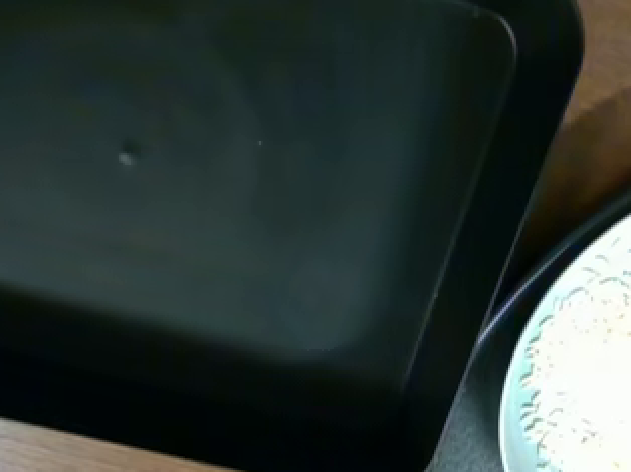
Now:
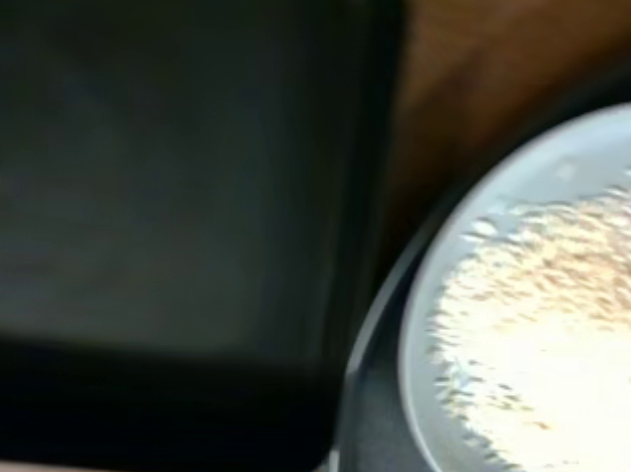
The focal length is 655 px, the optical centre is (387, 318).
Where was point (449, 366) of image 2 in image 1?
[537, 393]
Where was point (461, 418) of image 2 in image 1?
[540, 446]
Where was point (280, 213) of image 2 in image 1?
[401, 230]
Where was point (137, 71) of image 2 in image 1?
[291, 74]
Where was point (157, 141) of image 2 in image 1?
[297, 144]
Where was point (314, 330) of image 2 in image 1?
[413, 347]
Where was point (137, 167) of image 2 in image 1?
[273, 167]
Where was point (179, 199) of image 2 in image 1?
[307, 203]
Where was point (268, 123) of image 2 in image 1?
[407, 141]
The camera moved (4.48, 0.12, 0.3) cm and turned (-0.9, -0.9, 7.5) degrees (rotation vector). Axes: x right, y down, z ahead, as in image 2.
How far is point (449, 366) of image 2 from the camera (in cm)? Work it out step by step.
In image 1: (537, 393)
Lens distortion: small
Corrected for the turn = (537, 393) rotated by (0.9, 0.9, -7.5) degrees = (555, 362)
Shift in x = 555 - 449 = 106 px
Pixels from centre = 555 - 387 = 168 px
Depth = (focal length · move right - pixels from centre · move ahead) / shift = (655 · 4.48 - 168 · 0.3) / 106 = (2934.4 - 50.4) / 106 = 2884 / 106 = 27.2 cm
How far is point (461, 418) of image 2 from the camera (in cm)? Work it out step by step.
In image 1: (540, 446)
Lens distortion: small
Corrected for the turn = (540, 446) rotated by (0.9, 0.9, -7.5) degrees = (565, 414)
Shift in x = 565 - 461 = 104 px
Pixels from centre = 565 - 387 = 178 px
Depth = (focal length · move right - pixels from centre · move ahead) / shift = (655 · 4.48 - 178 · 0.3) / 104 = (2934.4 - 53.4) / 104 = 2881 / 104 = 27.7 cm
